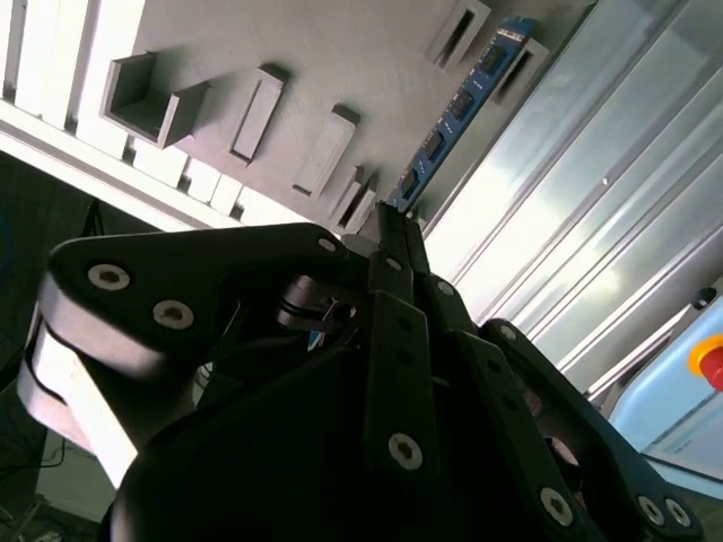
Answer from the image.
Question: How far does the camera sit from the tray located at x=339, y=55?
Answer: It's 25.0 centimetres away.

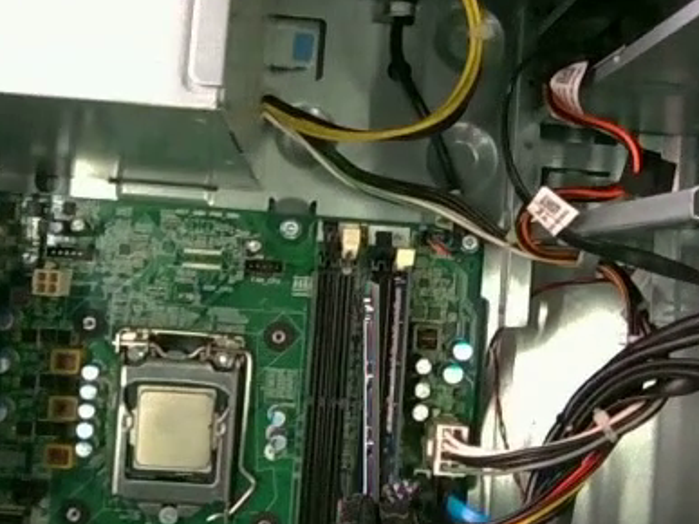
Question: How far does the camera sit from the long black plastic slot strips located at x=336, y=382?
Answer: It's 28.4 centimetres away.

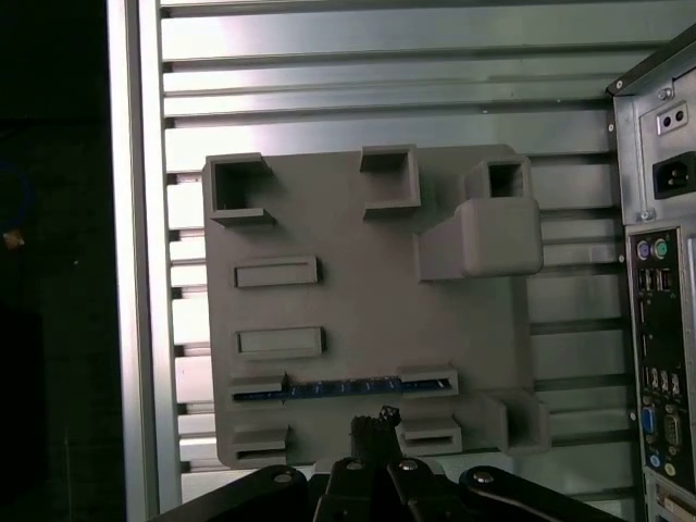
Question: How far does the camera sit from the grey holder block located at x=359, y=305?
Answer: It's 29.2 centimetres away.

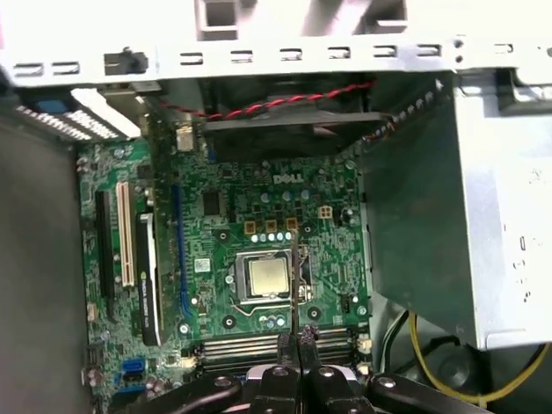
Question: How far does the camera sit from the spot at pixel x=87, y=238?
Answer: It's 29.7 centimetres away.

